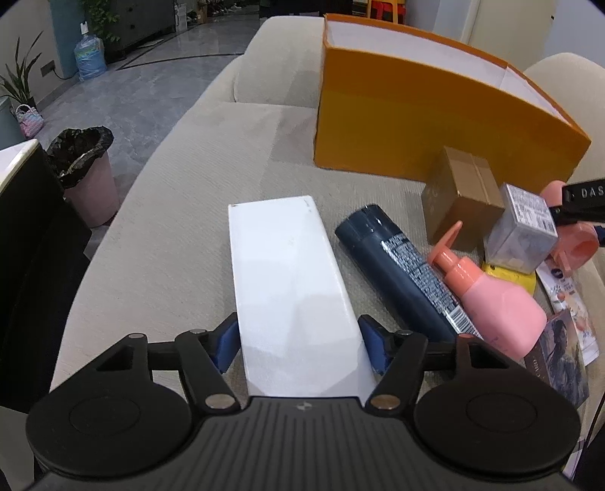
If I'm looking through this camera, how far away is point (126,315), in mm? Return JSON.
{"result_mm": 166}

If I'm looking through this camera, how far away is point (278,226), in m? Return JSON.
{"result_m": 0.154}

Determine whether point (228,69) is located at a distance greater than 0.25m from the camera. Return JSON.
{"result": true}

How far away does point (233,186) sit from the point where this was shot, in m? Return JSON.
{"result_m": 0.235}

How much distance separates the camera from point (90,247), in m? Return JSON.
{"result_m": 0.616}

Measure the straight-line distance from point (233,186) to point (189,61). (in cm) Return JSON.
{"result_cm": 192.9}

